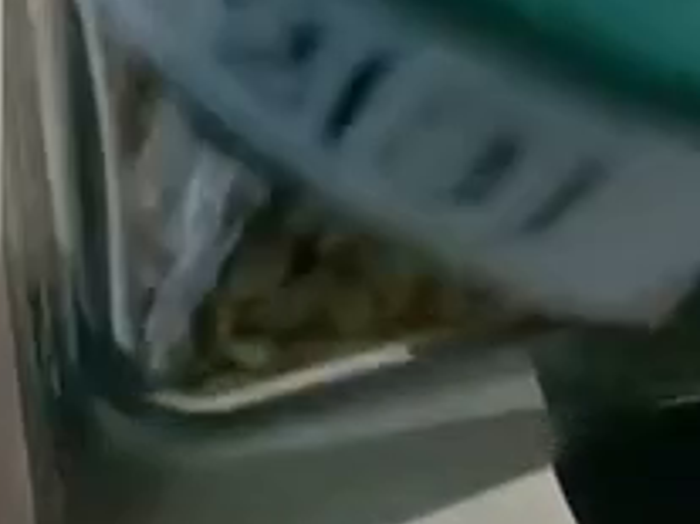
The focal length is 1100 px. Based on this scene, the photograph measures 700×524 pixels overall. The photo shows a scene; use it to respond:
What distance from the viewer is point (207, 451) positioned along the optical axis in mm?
80

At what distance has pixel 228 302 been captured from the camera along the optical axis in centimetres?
6.3

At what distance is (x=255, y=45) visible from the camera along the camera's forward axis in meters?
0.047

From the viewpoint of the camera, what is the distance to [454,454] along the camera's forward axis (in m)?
0.091

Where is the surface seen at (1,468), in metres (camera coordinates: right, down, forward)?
(-0.039, 0.023, 0.119)

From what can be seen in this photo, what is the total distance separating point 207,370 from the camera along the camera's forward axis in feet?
0.229

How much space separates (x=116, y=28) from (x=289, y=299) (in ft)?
0.060

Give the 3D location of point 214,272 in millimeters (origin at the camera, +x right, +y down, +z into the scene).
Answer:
(-8, 1, 61)

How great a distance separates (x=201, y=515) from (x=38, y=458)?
0.068 ft

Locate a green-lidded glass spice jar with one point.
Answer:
(502, 38)

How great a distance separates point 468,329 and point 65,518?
5.6cm

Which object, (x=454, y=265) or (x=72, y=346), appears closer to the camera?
(x=454, y=265)

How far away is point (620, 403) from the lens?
81 mm

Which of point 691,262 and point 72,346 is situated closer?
point 691,262

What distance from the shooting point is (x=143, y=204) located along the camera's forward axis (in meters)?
0.059

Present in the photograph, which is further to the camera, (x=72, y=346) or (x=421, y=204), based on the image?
(x=72, y=346)

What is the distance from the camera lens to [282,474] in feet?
0.290
